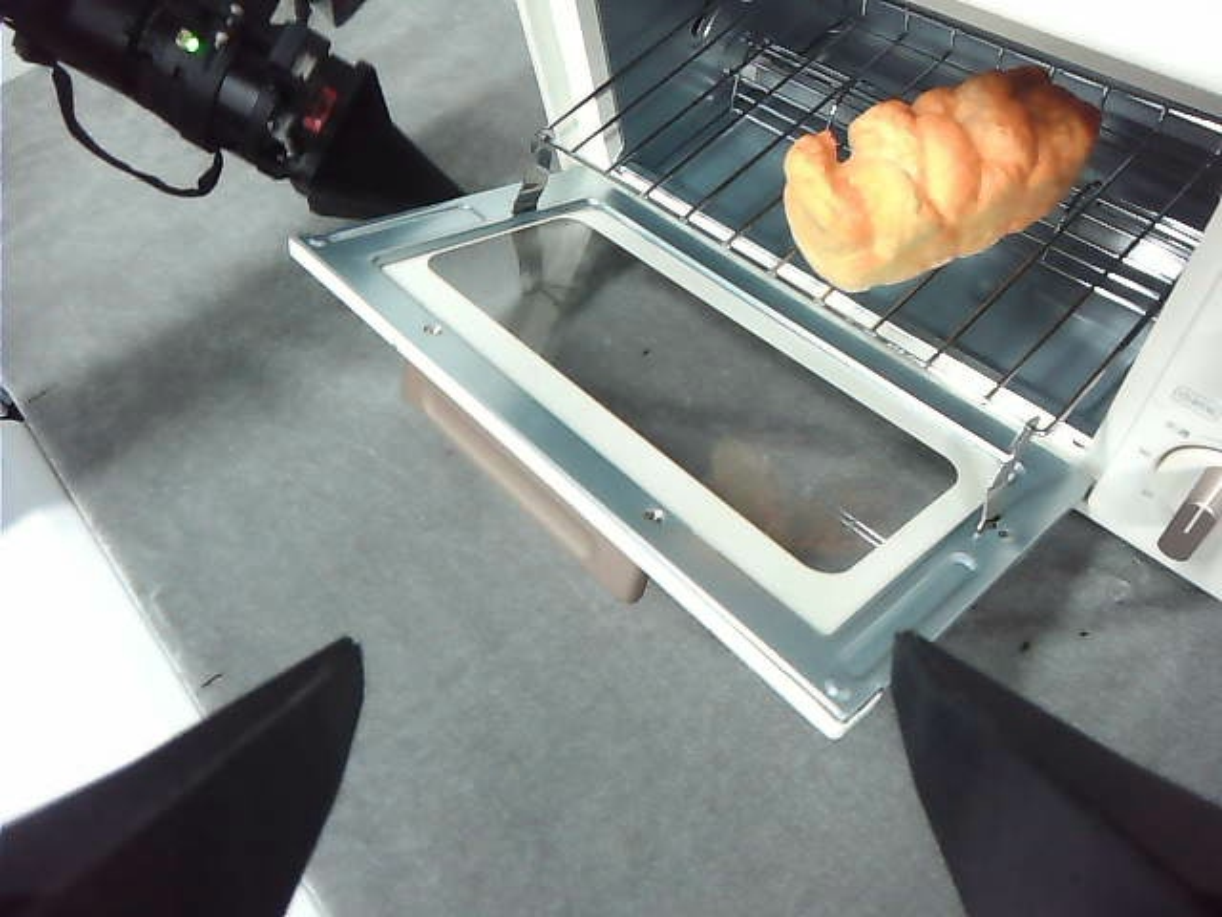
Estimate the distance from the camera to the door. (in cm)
28.9 centimeters

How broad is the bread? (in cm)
5.8 centimeters

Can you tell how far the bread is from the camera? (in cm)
29.1 centimeters

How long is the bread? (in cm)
11.3 centimeters

